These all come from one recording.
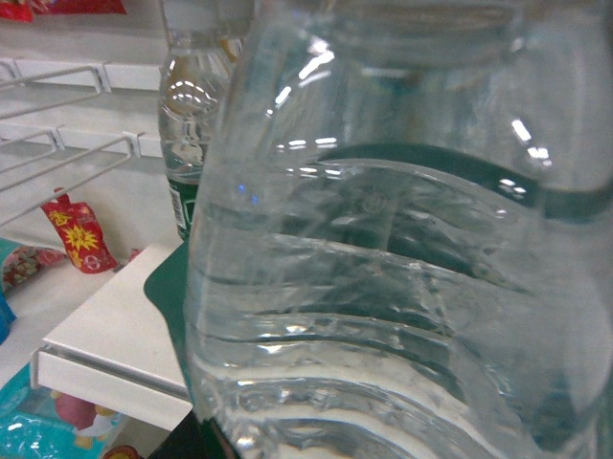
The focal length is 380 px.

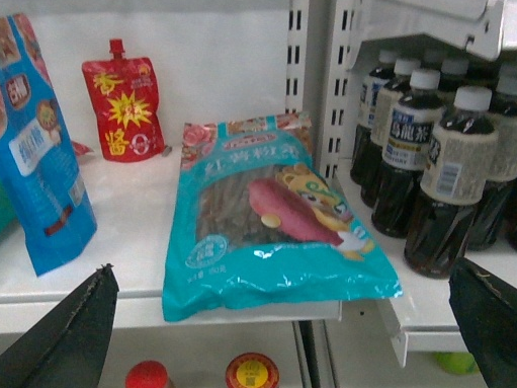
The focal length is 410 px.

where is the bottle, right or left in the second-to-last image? left
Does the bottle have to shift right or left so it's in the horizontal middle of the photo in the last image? left
